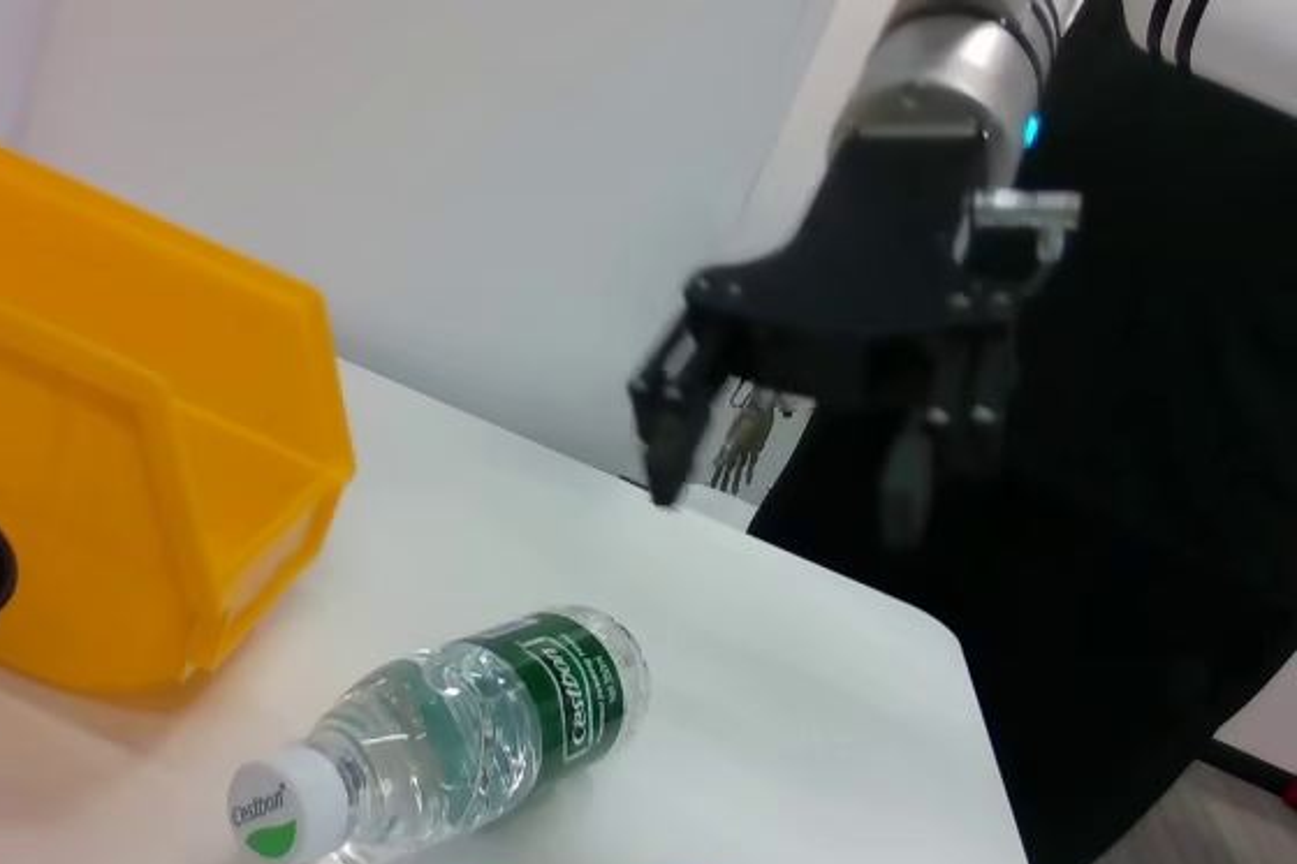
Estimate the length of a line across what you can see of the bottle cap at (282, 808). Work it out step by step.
Actual size ≈ 3.2 cm
Endpoints: (230, 808), (348, 808)
Size in pixels = 348 - 230 = 118 px
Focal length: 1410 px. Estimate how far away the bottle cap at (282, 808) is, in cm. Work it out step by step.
Distance = focal length × actual size / size in pixels = 1410 × 3.2 / 118 = 38.2 cm
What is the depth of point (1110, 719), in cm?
101.2
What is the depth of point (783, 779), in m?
0.59
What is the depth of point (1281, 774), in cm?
310.9
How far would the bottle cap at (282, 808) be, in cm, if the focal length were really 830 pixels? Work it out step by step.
Distance = focal length × actual size / size in pixels = 830 × 3.2 / 118 = 22.5 cm
